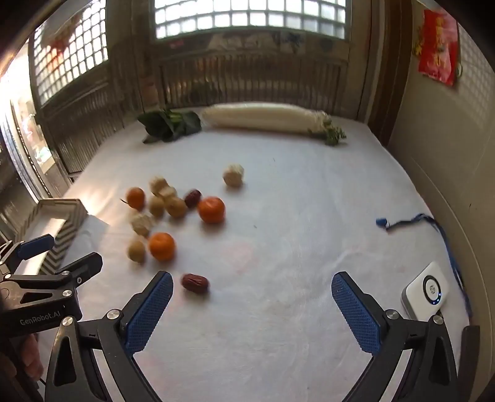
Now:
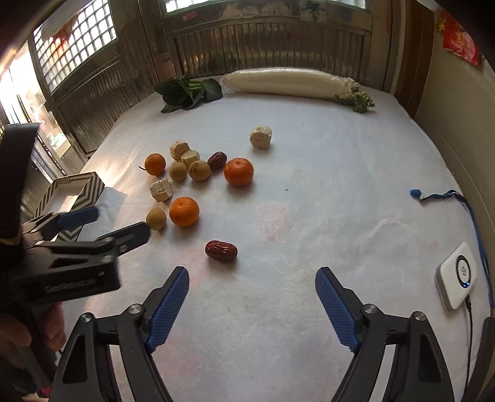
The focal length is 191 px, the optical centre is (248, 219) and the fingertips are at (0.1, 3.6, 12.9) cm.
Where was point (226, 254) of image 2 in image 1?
[199, 286]
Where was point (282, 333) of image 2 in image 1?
[251, 355]
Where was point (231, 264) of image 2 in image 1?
[204, 295]
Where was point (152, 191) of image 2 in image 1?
[132, 225]
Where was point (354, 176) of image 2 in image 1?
[321, 209]
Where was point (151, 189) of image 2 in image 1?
[132, 223]
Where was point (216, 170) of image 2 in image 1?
[191, 207]
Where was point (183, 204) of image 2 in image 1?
[160, 239]
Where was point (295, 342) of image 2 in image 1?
[264, 364]
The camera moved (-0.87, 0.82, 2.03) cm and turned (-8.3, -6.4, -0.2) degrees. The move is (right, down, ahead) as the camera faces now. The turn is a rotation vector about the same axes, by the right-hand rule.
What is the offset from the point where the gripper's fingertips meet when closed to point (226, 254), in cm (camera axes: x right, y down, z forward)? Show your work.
In image 1: (199, 286)
Lens distortion: small
Corrected for the turn = (199, 286) rotated by (8.3, 6.4, 0.2) degrees = (222, 255)
Shift in x = 222 - 226 = -4 px, too small to triangulate
Depth by eye ≈ 16.3 cm
Right of the camera ≈ -2.0 cm
Down from the camera ≈ 3.1 cm
From the fingertips = (right, down, depth) - fingertips = (-2.0, 3.1, 16.3) - (0.1, 3.6, 12.9) = (-2.1, -0.5, 3.4) cm
Between the fingers? no
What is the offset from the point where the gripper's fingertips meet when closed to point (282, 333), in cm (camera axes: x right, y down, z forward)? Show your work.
In image 1: (251, 355)
Lens distortion: too large to triangulate
Depth by eye ≈ 13.4 cm
Right of the camera ≈ 2.7 cm
Down from the camera ≈ 9.2 cm
From the fingertips = (right, down, depth) - fingertips = (2.7, 9.2, 13.4) - (0.1, 3.6, 12.9) = (2.6, 5.6, 0.5) cm
Between the fingers? no
